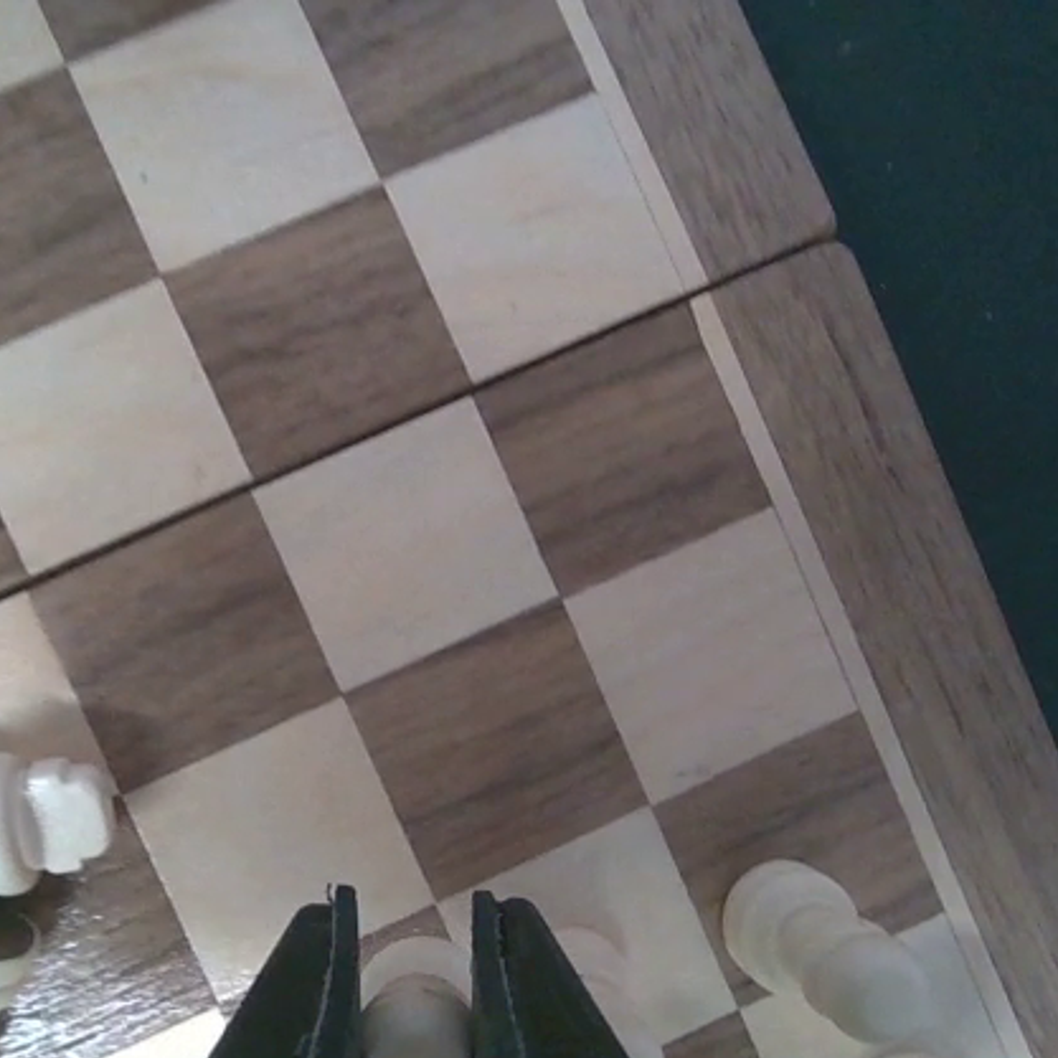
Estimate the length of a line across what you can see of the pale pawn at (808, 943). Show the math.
Physical size: about 2.7 cm
Edge pixels: (740, 878), (905, 1036)
Size in the image = sqrt((905 - 740)^2 + (1036 - 878)^2) = 228 px
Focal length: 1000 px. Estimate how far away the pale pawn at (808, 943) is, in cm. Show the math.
Distance = focal length * physical size / size in the image = 1000 * 2.7 / 228 = 11.8 cm
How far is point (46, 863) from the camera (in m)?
0.114
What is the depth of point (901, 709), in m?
0.130
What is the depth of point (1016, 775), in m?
0.131
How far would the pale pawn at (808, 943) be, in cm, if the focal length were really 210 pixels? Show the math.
Distance = focal length * physical size / size in the image = 210 * 2.7 / 228 = 2.5 cm
